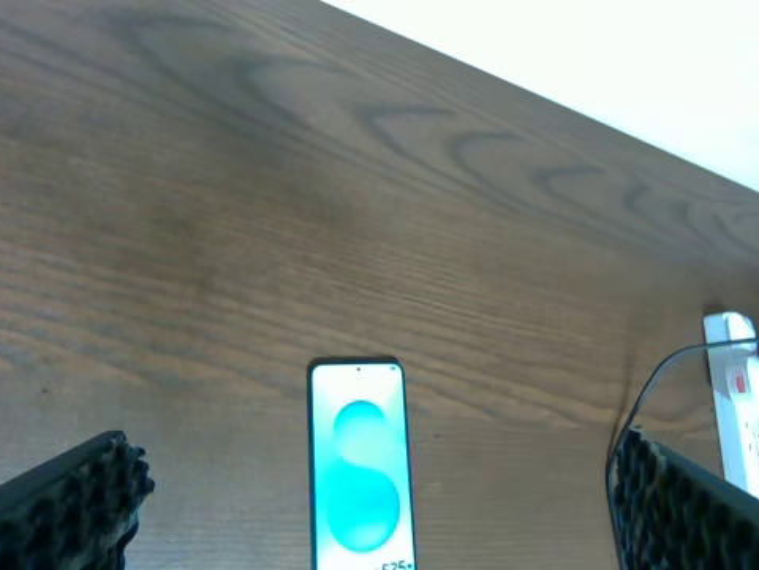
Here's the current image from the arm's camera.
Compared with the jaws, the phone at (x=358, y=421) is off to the left.
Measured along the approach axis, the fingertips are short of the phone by 21.8 centimetres.
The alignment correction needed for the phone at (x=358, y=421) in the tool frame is 1.9 centimetres to the left and 17.8 centimetres down.
